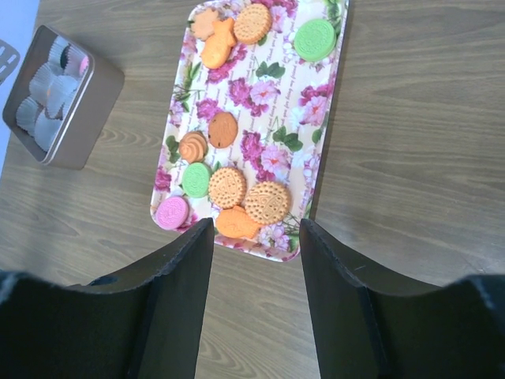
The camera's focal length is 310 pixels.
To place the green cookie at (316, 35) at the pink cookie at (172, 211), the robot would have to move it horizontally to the left in the image.
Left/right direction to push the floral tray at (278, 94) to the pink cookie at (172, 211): left.
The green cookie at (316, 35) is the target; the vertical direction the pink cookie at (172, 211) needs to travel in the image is up.
